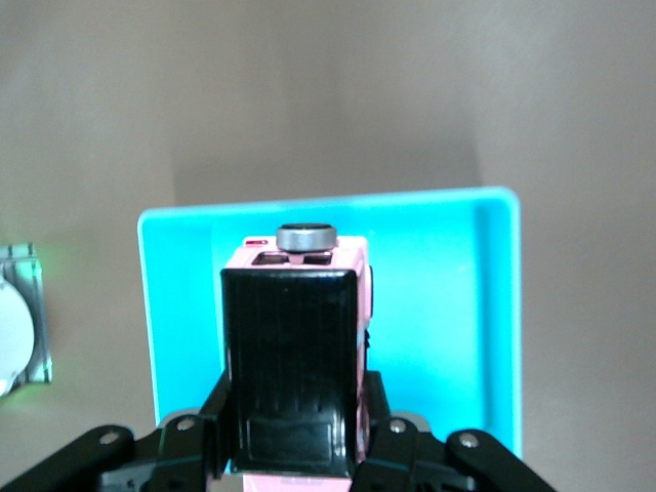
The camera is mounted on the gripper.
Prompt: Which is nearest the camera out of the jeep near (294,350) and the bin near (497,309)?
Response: The jeep

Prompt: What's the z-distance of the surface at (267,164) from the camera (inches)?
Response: 16.6 in

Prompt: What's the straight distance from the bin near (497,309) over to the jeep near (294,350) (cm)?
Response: 27.4 cm

